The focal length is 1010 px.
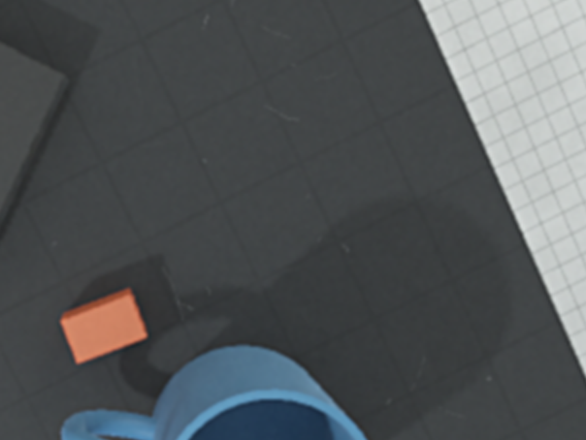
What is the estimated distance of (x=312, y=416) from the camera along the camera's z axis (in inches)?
17.05

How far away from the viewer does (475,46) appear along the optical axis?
47.34 inches

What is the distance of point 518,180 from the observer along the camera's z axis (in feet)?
3.998

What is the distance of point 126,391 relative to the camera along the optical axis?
42.3cm

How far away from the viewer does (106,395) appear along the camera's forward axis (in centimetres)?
42.2

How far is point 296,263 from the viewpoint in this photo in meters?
0.433

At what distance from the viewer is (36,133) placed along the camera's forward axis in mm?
388

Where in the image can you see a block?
[104,325]
